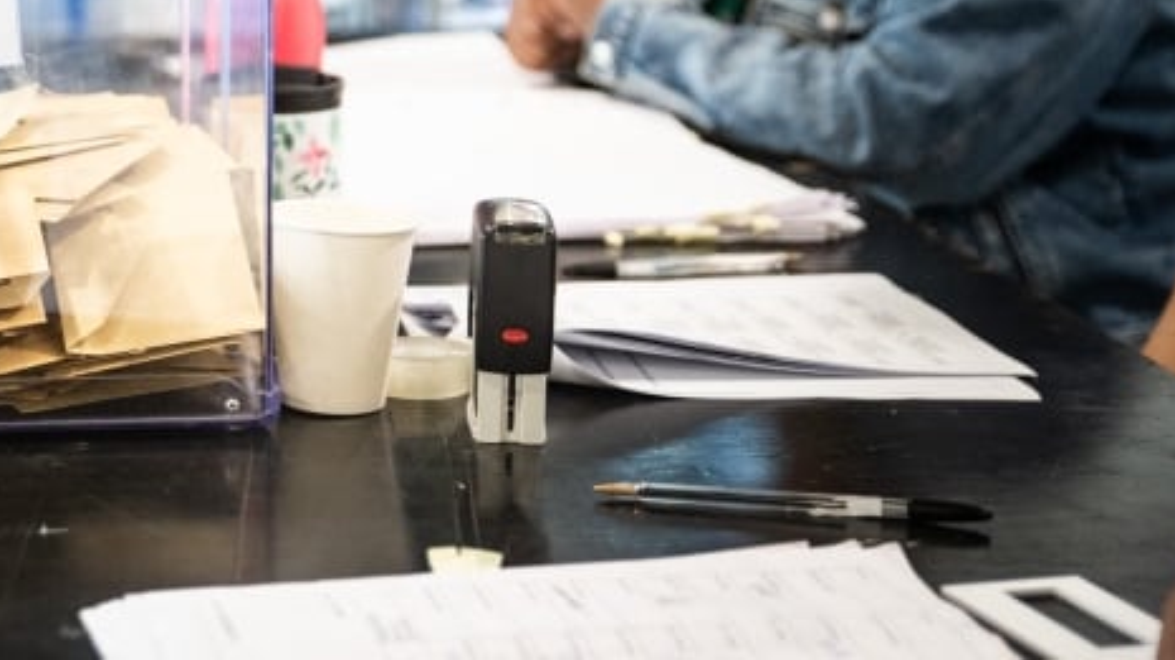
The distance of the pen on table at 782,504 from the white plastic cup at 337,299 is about 0.20 meters.
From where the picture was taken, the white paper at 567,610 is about 1.13 meters away.
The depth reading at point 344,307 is 1.32 meters.
